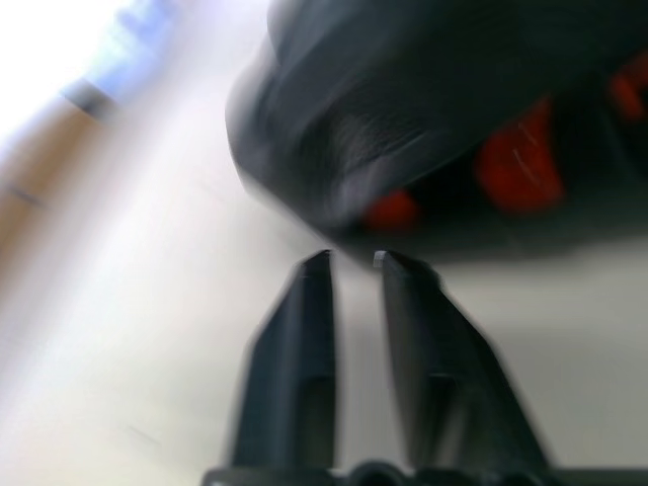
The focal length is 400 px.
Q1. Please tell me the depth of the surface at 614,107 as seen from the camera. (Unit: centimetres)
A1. 11.5 centimetres.

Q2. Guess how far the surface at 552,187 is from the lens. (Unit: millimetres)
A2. 111 millimetres.

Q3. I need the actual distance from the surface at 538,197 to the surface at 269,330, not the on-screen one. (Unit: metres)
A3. 0.085 metres.

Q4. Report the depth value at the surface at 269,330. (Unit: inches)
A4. 2.9 inches.

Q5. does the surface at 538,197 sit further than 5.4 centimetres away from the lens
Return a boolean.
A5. True

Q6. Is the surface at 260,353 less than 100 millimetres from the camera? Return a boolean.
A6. True

